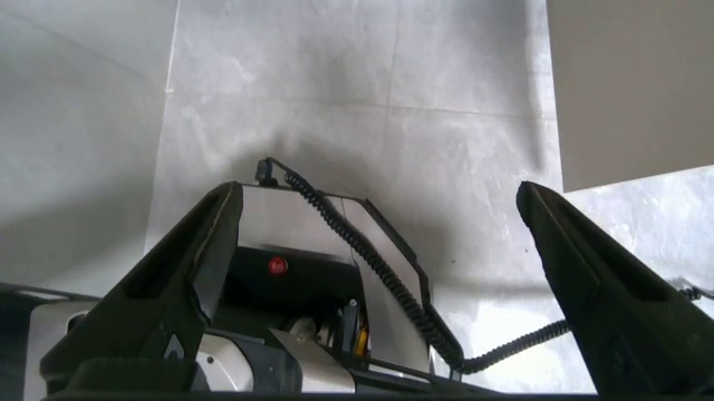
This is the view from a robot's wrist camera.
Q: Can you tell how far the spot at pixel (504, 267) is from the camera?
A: 0.743 metres
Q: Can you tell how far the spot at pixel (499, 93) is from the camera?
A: 0.742 metres
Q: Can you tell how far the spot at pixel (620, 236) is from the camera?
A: 0.690 metres
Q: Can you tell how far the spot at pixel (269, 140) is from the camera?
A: 0.842 metres
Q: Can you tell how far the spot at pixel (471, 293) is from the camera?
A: 0.760 metres
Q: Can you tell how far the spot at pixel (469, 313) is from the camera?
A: 0.761 metres
